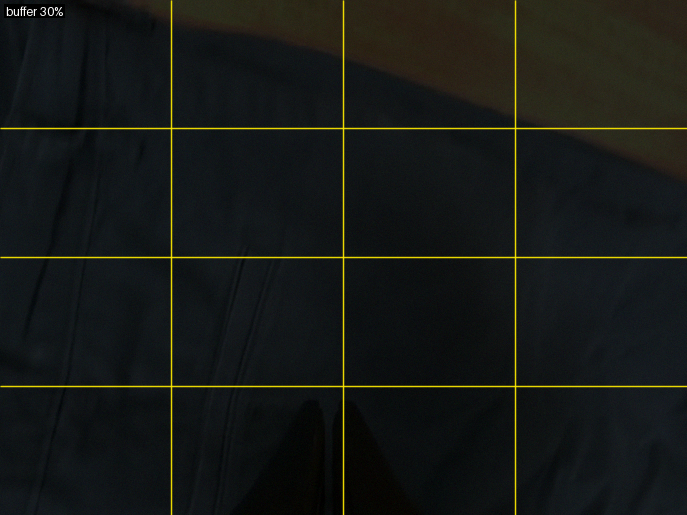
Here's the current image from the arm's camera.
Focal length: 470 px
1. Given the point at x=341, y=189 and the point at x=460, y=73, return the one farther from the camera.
The point at x=460, y=73
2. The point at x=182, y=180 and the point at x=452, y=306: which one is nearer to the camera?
The point at x=182, y=180
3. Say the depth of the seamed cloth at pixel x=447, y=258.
Around 22.9 cm
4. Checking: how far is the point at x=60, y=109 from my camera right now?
Around 14.6 cm
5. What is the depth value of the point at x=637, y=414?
Around 32.2 cm
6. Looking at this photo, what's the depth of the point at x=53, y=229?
Around 15.4 cm
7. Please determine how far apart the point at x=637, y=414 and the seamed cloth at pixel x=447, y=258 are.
Around 20.9 cm
